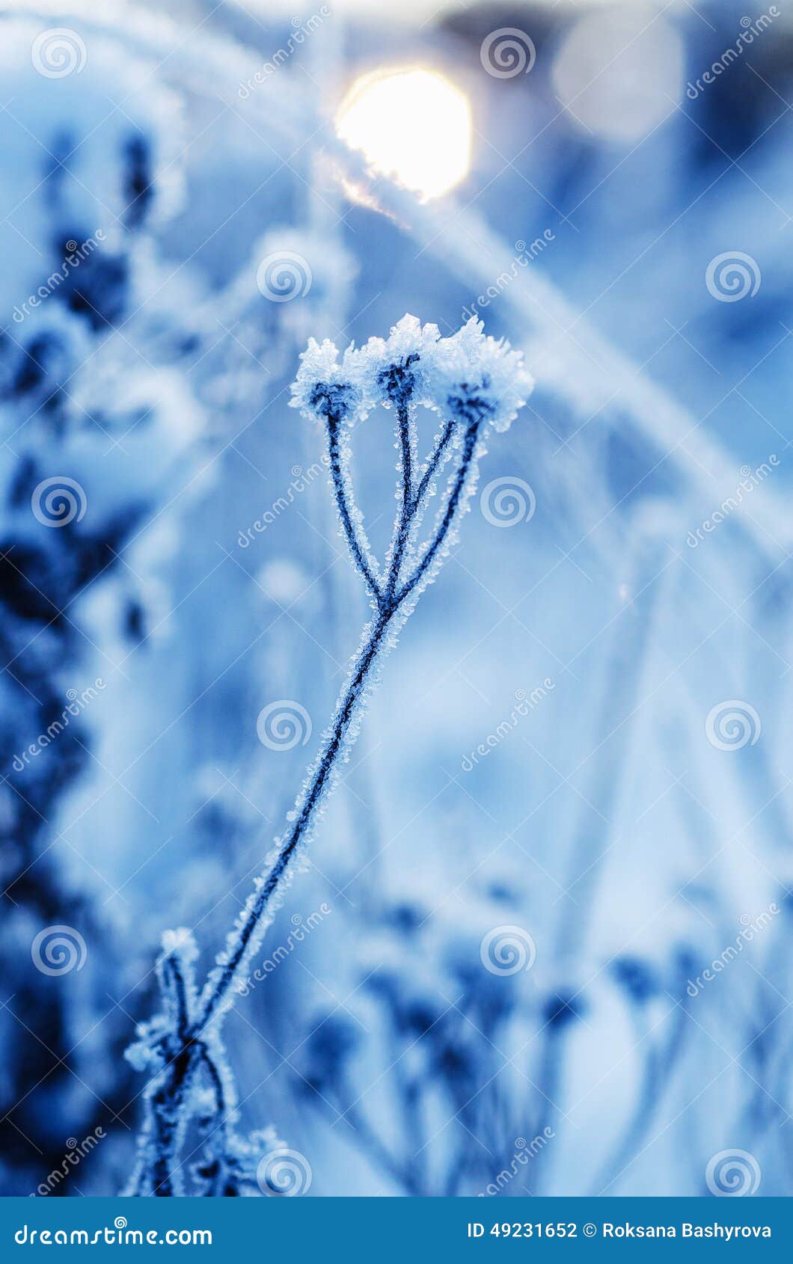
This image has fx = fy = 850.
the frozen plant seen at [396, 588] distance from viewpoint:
0.104m
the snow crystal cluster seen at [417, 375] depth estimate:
0.106m
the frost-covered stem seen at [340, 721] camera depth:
0.104m
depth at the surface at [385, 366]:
0.107m
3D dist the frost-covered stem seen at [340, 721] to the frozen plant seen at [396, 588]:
0.018m
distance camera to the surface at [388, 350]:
0.106m
